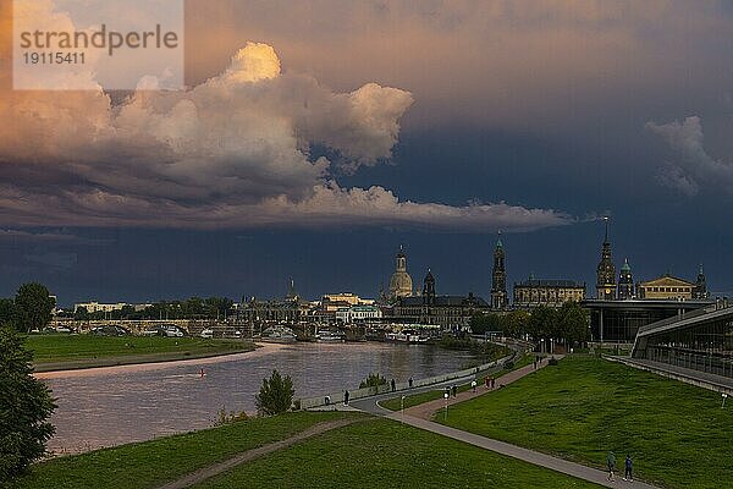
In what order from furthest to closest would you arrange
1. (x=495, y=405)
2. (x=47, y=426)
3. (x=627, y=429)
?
(x=495, y=405), (x=627, y=429), (x=47, y=426)

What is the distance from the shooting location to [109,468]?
3912 cm

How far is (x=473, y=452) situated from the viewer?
42.9 meters

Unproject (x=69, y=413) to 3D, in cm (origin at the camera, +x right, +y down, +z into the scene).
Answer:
(-2486, 1414, 7200)

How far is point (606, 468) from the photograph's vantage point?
3928 cm

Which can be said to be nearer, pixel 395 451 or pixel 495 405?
pixel 395 451

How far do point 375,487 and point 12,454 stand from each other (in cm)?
1483

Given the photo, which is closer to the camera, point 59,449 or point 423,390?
point 59,449

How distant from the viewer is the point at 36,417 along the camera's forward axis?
37.6 m

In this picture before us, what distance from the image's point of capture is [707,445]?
42.3 metres

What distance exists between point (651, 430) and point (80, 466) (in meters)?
29.5

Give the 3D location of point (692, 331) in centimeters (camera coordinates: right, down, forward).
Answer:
(2560, 687, 6775)

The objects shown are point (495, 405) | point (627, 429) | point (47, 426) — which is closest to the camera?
point (47, 426)

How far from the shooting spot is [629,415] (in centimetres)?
5209

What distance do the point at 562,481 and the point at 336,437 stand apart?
14.9 meters

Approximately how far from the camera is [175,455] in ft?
138

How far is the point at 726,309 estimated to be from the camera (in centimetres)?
6138

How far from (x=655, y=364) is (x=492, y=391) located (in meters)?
15.0

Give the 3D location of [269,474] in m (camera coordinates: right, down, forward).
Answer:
(-4.17, 9.90, 37.03)

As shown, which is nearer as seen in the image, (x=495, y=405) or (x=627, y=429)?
(x=627, y=429)

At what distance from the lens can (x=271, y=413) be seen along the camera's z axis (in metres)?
60.1

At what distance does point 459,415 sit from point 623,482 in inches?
935

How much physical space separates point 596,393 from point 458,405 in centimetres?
1035
